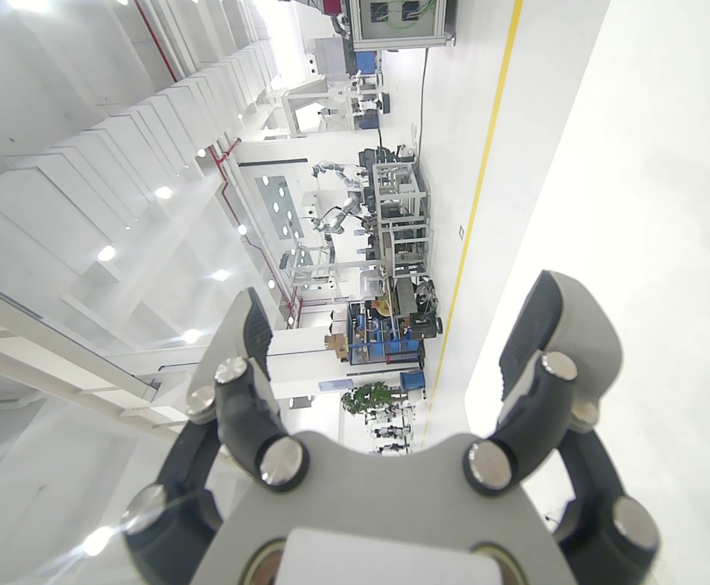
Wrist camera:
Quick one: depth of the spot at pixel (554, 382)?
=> ~7.0 centimetres.
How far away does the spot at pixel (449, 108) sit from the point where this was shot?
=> ~255.3 centimetres.
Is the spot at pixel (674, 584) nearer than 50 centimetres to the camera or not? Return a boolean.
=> True
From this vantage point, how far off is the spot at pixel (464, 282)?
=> ~278.0 centimetres.
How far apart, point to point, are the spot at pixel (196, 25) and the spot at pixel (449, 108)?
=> ~526.5 centimetres.
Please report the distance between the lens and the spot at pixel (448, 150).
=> ~275.9 centimetres.
